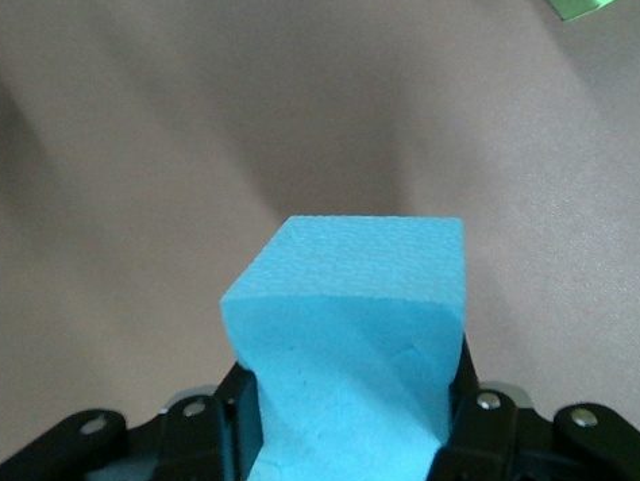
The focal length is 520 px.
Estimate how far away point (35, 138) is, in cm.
27.3
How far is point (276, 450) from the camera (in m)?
0.131
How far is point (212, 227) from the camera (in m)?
0.269
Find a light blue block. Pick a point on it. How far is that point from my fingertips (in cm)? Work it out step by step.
Where the fingertips would meet: at (359, 354), depth ≈ 16.4 cm
Light blue block: at (343, 318), depth ≈ 12.0 cm
Ahead = object depth - fingertip depth = 12.0 - 16.4 = -4.4 cm
Right of the fingertips ≈ -0.1 cm
Down from the fingertips ≈ -2.4 cm
Straight-line distance = √(ahead² + right² + down²) = √((-4.4)² + (-0.1)² + (-2.4)²) = 5.0 cm
